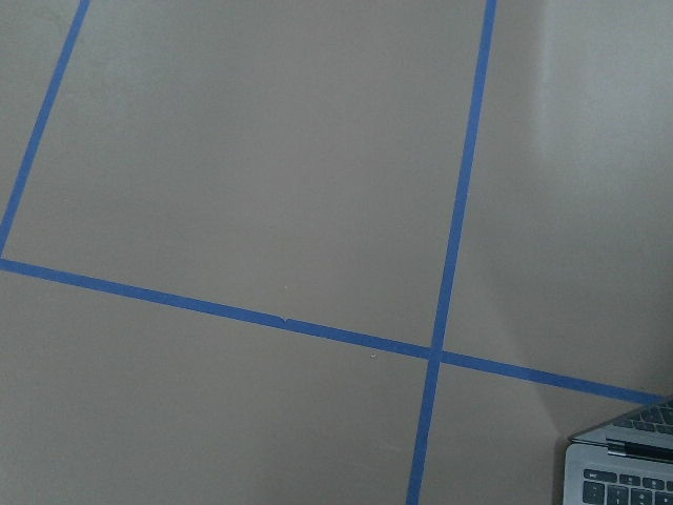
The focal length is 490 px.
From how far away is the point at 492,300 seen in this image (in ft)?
1.403

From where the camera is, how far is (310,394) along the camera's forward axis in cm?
41.3

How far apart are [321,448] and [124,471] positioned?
0.164 meters

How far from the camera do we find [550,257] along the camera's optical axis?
1.426ft

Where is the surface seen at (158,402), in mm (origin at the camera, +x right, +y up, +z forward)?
(-151, -125, 413)

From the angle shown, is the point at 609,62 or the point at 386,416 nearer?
the point at 386,416

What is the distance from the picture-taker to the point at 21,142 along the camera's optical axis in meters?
0.460

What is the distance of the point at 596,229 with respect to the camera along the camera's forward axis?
43.9cm

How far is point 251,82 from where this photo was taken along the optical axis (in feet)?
1.544

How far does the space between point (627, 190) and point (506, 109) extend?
13.3cm

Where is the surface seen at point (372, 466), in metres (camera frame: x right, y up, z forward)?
(0.030, -0.174, 0.401)

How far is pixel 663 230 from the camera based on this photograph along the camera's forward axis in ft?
1.438

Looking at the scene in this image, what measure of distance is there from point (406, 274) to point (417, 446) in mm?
145

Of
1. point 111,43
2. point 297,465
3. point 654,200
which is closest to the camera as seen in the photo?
point 297,465

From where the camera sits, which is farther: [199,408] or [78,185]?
[78,185]

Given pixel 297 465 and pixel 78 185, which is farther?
pixel 78 185

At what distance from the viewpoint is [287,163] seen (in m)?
0.454

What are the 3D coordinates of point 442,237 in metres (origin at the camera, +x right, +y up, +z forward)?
(0.095, 0.016, 0.439)

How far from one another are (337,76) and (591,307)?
315mm

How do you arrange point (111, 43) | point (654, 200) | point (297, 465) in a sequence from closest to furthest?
point (297, 465) < point (654, 200) < point (111, 43)

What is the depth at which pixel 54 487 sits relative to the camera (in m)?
0.400

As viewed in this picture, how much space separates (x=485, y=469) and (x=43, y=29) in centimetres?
58.2

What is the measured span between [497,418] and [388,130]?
272 millimetres
